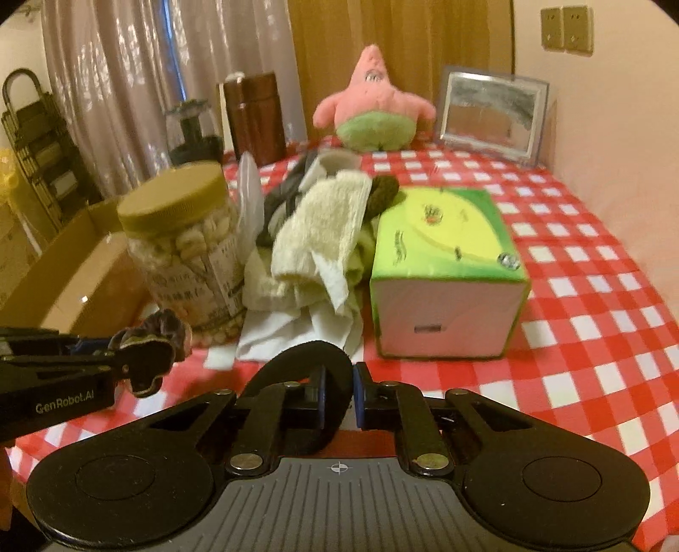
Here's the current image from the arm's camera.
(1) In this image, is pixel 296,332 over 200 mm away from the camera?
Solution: yes
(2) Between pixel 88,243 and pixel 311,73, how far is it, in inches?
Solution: distance from pixel 311,73 to pixel 88,243 is roughly 22.8 in
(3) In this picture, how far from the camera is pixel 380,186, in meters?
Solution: The camera is separated from pixel 380,186 by 0.239 m.
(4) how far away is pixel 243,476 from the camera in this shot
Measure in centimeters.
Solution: Along the camera's viewing axis, pixel 243,476 is 5.2 cm out.
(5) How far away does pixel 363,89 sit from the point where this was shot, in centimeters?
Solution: Pixel 363,89 has a depth from the camera of 50.5 cm.
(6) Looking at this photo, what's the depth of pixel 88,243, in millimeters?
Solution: Looking through the camera, pixel 88,243 is about 427 mm away.
